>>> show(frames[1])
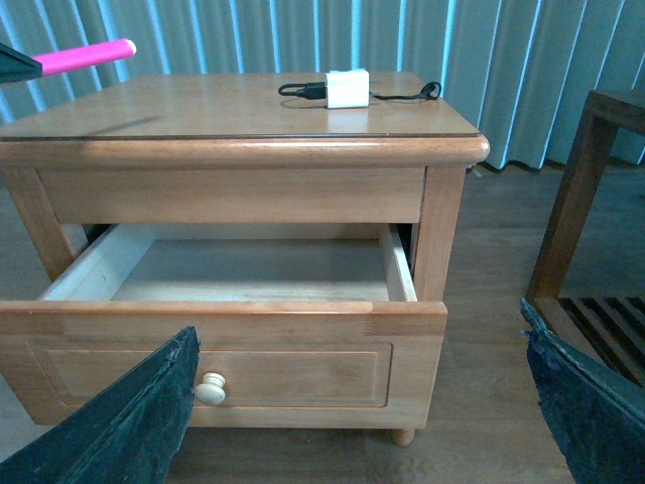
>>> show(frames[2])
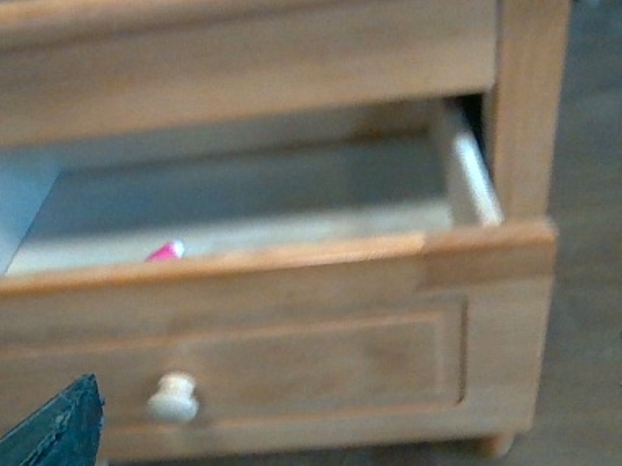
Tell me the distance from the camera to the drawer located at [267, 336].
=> Estimated at 31.7 centimetres.
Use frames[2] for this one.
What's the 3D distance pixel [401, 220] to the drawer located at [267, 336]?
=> Around 19.1 centimetres, point to point.
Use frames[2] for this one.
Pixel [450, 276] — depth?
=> 29.2 centimetres, roughly.
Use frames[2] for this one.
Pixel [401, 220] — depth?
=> I'd estimate 47.6 centimetres.
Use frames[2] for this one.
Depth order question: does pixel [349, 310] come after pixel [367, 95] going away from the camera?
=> No
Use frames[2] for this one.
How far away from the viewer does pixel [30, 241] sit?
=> 52.3 centimetres from the camera.
